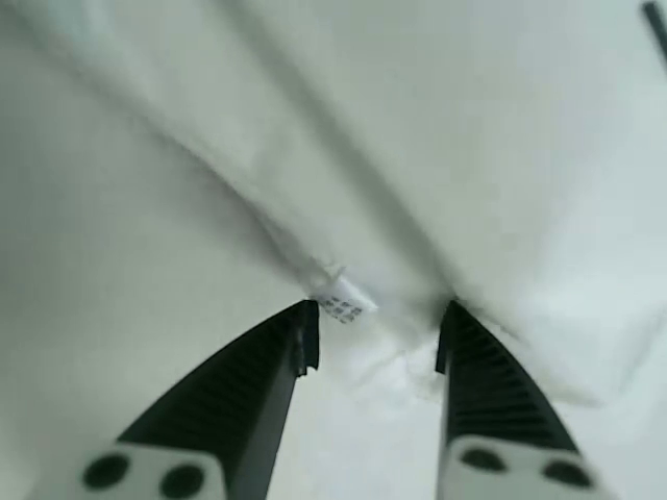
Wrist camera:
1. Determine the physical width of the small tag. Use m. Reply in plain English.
The true width of the small tag is 0.012 meters.
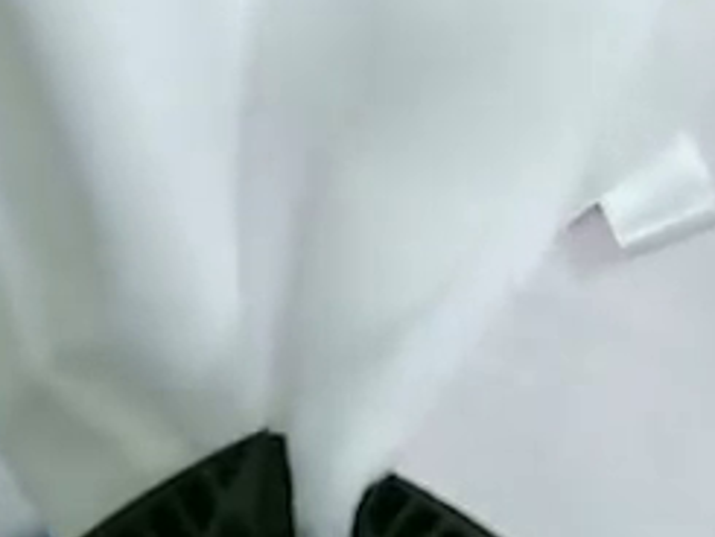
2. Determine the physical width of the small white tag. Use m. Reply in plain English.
The true width of the small white tag is 0.014 meters.
